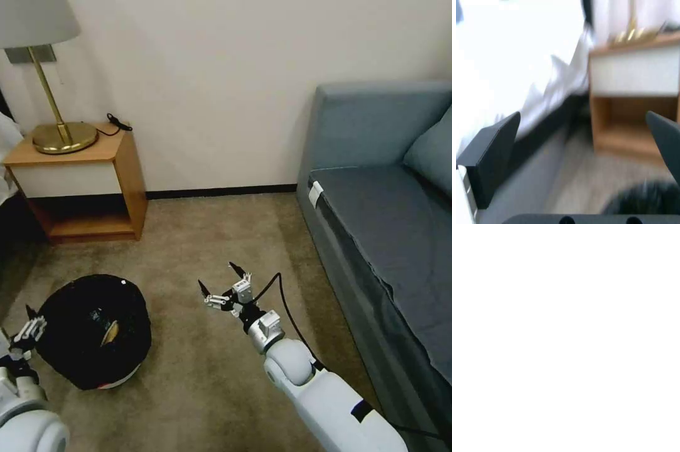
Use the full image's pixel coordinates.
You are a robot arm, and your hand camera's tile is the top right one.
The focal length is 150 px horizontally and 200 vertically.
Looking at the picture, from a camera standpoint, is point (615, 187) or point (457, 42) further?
point (615, 187)

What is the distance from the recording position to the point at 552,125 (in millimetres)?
621

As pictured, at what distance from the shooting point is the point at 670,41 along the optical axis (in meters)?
0.54

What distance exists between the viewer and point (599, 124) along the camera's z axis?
852 millimetres

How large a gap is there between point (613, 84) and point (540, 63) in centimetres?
35.3

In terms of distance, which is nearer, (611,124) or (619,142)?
(619,142)

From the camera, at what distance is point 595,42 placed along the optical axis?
40.04 inches

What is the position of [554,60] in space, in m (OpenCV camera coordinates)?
(-0.045, -0.131, 0.523)

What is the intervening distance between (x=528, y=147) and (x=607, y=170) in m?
0.45

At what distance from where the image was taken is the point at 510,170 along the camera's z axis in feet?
1.49

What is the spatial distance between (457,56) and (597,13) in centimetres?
84.1

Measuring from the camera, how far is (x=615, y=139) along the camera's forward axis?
85.5 cm

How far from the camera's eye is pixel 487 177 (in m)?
0.09

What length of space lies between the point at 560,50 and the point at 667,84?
425mm

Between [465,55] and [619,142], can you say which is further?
[619,142]

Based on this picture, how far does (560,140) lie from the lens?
859 mm

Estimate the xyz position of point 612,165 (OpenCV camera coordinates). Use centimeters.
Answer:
(23.6, 21.0, 79.8)

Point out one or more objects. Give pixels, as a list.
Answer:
- bin (649,199)
